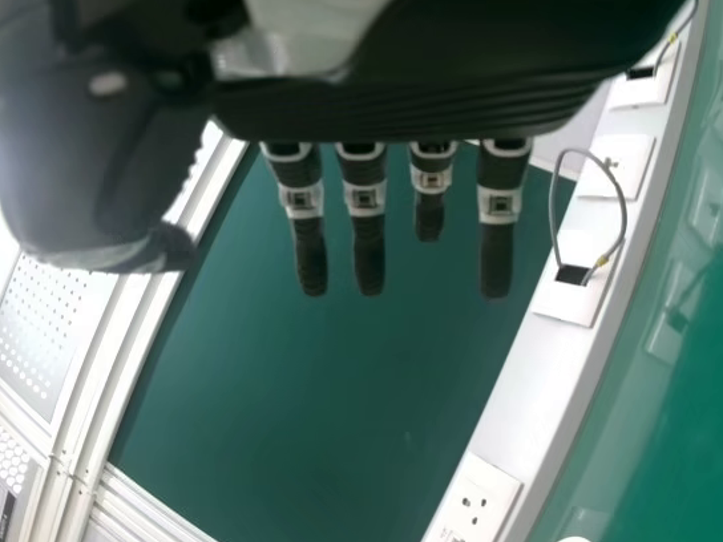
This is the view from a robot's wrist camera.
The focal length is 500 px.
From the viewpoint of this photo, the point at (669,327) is 34.3 centimeters away.
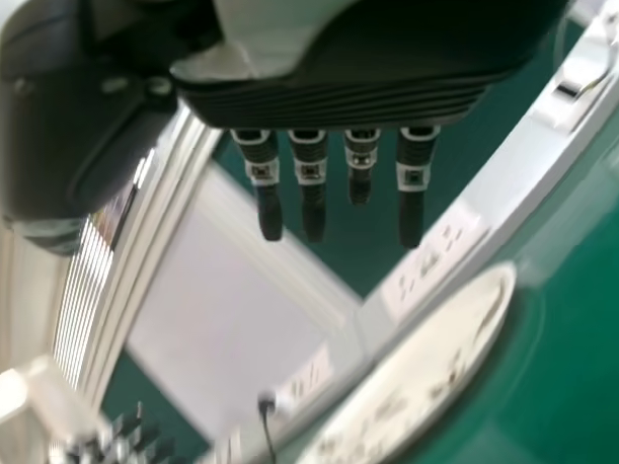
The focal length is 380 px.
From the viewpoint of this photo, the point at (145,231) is 95.2 centimeters away.
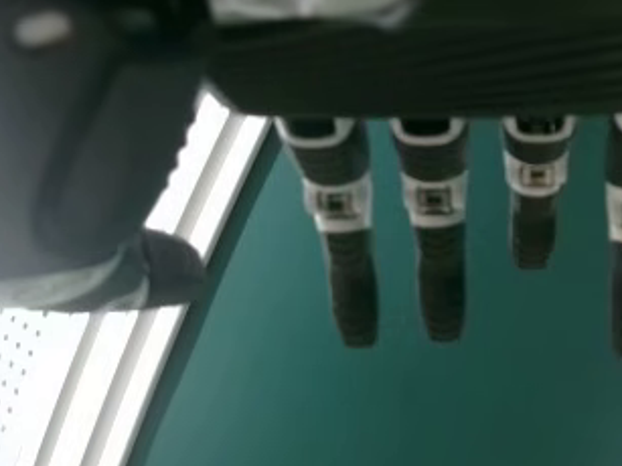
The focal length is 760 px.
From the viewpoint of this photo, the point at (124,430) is 72.2 centimeters away.
